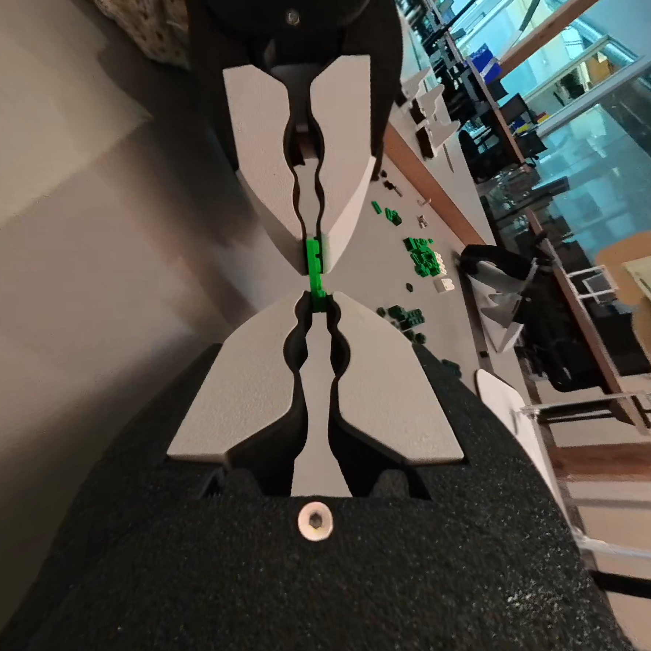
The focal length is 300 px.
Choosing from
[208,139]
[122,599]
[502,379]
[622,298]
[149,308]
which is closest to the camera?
[122,599]

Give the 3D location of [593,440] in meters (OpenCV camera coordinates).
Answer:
(2.482, 1.064, 2.850)

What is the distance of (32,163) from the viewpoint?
11.3cm

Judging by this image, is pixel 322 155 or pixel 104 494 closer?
pixel 104 494

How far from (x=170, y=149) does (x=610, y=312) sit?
3039 millimetres

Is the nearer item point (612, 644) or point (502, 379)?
point (612, 644)

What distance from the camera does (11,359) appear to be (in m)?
0.092

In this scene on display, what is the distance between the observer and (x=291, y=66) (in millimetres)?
139

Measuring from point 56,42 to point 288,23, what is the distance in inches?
4.64

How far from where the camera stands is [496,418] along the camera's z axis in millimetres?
74

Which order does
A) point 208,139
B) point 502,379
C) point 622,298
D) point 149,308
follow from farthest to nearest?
1. point 622,298
2. point 502,379
3. point 208,139
4. point 149,308

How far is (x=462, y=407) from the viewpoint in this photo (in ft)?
0.249

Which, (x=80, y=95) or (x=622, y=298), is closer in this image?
(x=80, y=95)

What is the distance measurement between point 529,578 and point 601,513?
3.907 metres

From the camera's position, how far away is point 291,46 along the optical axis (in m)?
0.126

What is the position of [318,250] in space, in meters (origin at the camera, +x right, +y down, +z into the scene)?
(-0.004, -0.036, 0.137)

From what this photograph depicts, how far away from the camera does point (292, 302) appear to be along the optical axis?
11.4cm

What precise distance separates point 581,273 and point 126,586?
2.144m

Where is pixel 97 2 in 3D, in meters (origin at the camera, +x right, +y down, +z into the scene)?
(-0.128, -0.182, 0.157)

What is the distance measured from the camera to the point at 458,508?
0.186 feet

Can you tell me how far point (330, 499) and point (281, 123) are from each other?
14.2 cm

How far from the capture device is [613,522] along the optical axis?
2635 mm

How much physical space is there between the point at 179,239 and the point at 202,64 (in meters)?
0.076
